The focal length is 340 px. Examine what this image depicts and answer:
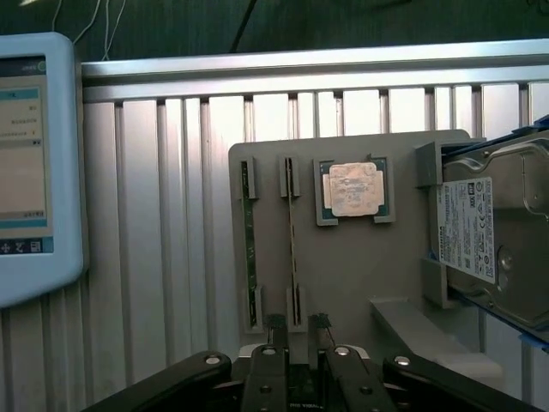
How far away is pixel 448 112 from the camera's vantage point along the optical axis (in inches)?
11.56

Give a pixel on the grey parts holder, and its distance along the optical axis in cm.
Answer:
(343, 275), 29.2 cm

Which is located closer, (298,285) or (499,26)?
(298,285)

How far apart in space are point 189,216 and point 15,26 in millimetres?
1371

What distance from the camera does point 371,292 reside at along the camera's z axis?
11.48 inches

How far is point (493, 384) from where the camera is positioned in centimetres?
15.4

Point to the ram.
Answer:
(291, 245)

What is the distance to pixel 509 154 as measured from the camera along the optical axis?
17.5 centimetres

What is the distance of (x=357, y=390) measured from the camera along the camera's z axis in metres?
0.081

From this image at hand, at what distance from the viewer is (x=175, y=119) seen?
30.7 centimetres

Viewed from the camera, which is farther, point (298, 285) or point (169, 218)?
point (169, 218)

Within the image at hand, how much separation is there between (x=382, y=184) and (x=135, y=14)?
1239 millimetres

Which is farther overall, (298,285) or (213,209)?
(213,209)

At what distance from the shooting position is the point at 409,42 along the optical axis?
109.4 centimetres

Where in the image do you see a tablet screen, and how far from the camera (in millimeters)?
(34, 164), 280 millimeters

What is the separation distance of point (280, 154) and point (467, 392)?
0.235 meters

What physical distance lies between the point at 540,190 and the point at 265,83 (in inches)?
8.80

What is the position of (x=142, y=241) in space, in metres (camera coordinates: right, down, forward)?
(-0.120, 0.029, 0.308)

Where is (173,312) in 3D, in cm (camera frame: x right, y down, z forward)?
(-9.2, 9.4, 30.9)

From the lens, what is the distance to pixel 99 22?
1164 millimetres

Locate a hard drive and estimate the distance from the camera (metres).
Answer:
[492, 232], 0.192 metres

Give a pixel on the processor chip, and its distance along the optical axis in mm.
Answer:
[352,188], 277 mm
